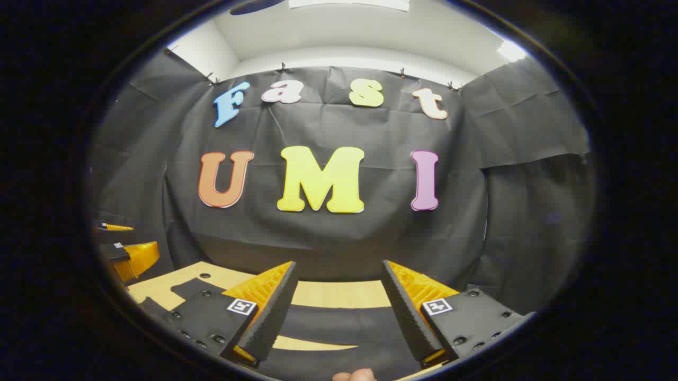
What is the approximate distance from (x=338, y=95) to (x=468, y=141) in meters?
0.87

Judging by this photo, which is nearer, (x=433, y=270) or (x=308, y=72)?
(x=433, y=270)

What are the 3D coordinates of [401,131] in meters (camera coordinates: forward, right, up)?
(0.796, 0.325, 0.380)

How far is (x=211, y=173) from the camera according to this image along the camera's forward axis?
63.8cm

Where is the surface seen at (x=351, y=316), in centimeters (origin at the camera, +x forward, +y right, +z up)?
(39.7, 3.7, -42.1)

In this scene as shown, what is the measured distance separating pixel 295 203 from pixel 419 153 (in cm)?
65.1

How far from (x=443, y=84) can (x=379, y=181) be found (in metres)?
1.15

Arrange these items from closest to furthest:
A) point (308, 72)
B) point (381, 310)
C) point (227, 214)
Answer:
point (381, 310) < point (227, 214) < point (308, 72)

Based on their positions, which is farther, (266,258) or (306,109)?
(306,109)

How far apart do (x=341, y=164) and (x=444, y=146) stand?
0.59 m

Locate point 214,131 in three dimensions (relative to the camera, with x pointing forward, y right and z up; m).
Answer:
(0.663, -0.667, 0.386)

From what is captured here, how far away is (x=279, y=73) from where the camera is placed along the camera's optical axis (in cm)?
77.4

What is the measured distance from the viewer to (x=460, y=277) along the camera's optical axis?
2.328 feet

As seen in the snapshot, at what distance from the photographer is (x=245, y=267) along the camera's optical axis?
0.64 metres

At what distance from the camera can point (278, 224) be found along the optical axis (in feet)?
2.19

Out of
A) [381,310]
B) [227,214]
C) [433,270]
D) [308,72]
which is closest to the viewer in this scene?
[381,310]

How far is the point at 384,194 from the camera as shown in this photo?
2.388 ft

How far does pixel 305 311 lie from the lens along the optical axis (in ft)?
1.37

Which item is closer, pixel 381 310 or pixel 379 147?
pixel 381 310

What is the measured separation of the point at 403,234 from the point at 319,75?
1.15 metres

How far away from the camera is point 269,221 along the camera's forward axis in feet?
2.18

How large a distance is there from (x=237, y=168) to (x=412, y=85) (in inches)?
48.87

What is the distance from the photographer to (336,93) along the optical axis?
2.667ft
